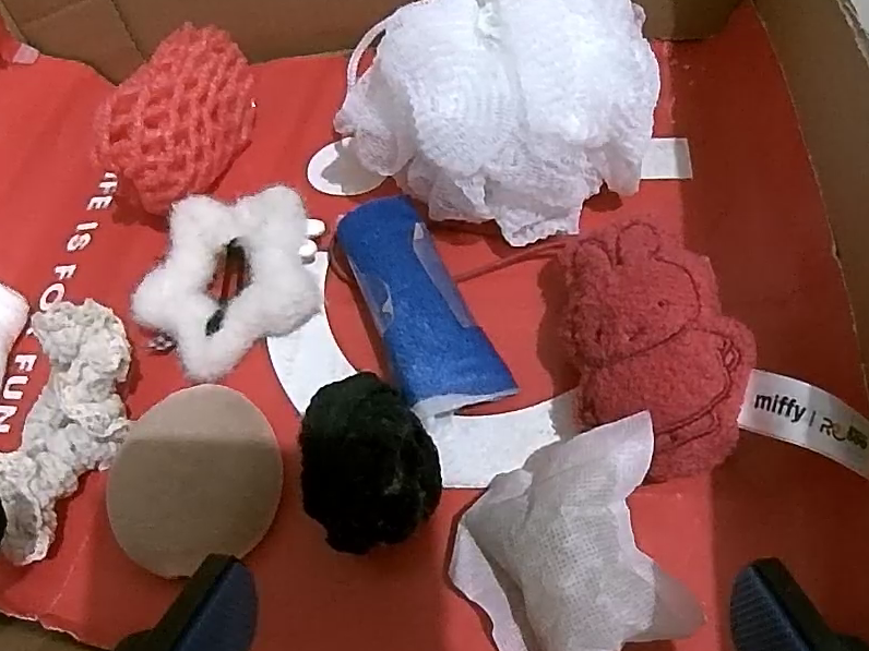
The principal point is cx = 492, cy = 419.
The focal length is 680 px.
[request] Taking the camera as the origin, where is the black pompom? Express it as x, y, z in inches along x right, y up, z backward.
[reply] (-1.0, -0.7, -5.6)
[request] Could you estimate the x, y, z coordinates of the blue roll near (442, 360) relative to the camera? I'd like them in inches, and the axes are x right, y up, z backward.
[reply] (-0.5, 0.2, -6.7)
